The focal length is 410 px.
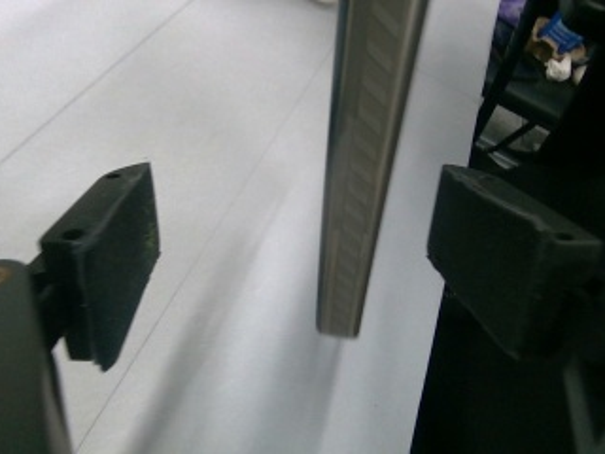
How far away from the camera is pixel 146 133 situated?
19.3 cm

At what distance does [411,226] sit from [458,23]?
0.224 meters

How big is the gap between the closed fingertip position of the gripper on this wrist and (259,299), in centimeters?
7.3

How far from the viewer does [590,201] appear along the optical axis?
272mm

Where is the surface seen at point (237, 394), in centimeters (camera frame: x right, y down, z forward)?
(-2.4, 6.2, 14.9)

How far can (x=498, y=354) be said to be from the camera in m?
0.195

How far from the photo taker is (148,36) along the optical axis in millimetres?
225

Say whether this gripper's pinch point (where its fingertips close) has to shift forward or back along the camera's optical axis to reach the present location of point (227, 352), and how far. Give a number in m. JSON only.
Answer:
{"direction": "forward", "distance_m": 0.048}

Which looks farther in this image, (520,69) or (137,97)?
(520,69)

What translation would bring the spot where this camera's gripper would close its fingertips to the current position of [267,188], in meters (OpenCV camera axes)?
(-0.013, -0.014, 0.093)

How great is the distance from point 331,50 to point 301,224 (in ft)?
0.460

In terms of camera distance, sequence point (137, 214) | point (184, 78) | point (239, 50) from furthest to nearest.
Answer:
point (239, 50) > point (184, 78) > point (137, 214)

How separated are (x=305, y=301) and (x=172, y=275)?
0.057 meters

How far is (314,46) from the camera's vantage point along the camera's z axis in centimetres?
27.0

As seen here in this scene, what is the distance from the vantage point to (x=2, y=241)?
0.482 feet

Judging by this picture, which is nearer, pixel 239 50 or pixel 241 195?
pixel 241 195

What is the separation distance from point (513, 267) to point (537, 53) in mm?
885

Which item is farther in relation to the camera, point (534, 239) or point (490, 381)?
point (490, 381)

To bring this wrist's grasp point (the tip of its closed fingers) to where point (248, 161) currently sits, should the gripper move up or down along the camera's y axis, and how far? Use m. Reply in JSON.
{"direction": "up", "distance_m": 0.028}

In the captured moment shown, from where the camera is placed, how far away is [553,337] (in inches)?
3.17

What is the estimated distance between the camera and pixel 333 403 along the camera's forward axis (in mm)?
160

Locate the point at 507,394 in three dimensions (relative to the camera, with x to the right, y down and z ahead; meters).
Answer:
(0.088, 0.073, 0.185)

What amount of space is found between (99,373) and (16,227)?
0.067 m

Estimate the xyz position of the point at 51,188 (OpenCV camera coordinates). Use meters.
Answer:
(-0.105, -0.016, 0.164)

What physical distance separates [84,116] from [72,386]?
122mm

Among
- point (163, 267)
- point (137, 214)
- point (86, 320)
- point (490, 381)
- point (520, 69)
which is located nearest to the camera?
point (86, 320)

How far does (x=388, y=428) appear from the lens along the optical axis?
162mm
